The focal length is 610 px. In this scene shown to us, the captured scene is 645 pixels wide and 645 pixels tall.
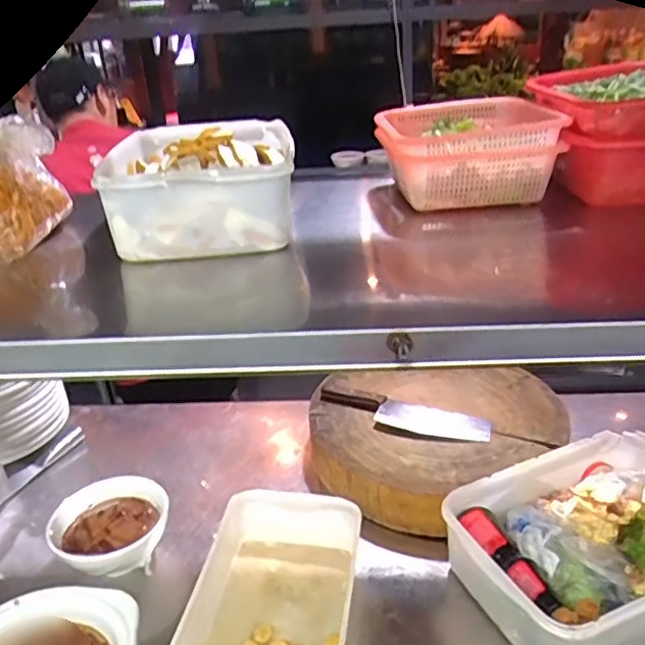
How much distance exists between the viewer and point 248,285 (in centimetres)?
66.9

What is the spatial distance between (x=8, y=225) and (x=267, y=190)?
30.7cm

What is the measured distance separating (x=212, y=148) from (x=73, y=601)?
64.4 cm

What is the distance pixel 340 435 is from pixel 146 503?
0.341 m

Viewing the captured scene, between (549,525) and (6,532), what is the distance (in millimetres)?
897

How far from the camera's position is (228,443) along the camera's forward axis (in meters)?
1.251

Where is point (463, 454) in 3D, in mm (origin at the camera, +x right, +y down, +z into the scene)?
(238, 223, 1037)

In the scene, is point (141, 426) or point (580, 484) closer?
point (580, 484)

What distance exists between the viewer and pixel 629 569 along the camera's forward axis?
2.606 ft

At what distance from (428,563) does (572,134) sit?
0.641 meters

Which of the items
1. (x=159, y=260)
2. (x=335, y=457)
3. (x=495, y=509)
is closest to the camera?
(x=159, y=260)

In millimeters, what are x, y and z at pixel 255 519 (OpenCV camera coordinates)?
(-105, 310, 965)

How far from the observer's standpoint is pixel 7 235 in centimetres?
69.1

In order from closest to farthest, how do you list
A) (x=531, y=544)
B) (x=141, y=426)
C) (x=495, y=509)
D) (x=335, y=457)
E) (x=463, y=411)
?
(x=531, y=544)
(x=495, y=509)
(x=335, y=457)
(x=463, y=411)
(x=141, y=426)

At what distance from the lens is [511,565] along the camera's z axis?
0.790 m

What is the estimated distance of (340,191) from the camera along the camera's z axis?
845 millimetres

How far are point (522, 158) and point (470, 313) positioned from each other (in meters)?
0.231

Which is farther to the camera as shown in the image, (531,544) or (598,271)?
(531,544)

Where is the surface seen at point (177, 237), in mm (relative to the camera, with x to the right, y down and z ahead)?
(-151, -88, 638)

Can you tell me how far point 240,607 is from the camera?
0.876 meters

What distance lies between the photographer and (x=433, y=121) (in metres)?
0.831

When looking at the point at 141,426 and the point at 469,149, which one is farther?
the point at 141,426

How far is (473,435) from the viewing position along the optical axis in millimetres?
1099
